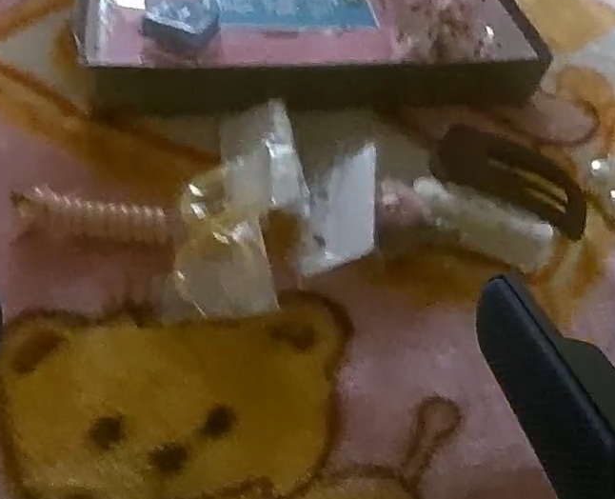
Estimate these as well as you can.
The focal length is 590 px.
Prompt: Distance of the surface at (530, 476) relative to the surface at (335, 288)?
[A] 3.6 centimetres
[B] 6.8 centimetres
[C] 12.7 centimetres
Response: [C]

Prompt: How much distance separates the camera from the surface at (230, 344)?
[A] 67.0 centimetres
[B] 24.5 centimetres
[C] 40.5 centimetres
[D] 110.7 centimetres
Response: [B]

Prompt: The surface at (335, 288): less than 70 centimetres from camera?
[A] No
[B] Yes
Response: [B]

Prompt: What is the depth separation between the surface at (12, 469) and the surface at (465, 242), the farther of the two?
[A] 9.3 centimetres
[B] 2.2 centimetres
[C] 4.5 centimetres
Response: [A]

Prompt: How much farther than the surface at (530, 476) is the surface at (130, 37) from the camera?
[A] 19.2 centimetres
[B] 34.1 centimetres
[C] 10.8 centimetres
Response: [C]

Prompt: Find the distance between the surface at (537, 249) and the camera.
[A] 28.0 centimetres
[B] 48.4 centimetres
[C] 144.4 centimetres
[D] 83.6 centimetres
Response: [A]

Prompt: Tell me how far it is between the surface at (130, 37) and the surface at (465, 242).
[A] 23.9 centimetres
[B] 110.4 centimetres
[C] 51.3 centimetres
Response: [A]

